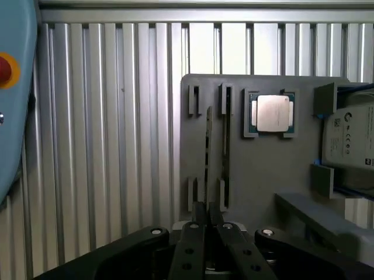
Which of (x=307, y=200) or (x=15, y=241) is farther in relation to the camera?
(x=15, y=241)

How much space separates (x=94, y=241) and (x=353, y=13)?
42.5 cm

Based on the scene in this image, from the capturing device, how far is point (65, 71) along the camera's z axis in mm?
272

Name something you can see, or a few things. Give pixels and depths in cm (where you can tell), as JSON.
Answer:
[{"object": "processor chip", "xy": [273, 112], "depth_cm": 26.0}, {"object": "silver hard drive", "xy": [351, 137], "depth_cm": 22.8}, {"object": "ram", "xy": [207, 149]}, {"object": "grey holder plate", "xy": [257, 175], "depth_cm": 27.6}]

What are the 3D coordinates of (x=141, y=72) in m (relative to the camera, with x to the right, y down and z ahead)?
(-0.055, -0.084, 0.276)

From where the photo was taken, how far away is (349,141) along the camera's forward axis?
23.0 centimetres

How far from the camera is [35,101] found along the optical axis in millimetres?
272

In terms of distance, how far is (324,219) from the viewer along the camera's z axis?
190mm

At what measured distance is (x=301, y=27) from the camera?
0.915 feet

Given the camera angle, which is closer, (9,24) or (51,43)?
(9,24)

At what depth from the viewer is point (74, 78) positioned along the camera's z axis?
27.3 cm

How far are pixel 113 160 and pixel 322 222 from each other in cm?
22.4

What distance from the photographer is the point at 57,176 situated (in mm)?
277

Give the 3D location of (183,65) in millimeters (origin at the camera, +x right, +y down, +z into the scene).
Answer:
(-3, -93, 277)

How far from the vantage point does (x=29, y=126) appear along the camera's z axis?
0.273m

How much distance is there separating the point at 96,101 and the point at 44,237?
0.586 ft

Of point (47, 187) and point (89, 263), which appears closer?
point (89, 263)

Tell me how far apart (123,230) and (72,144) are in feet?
0.398
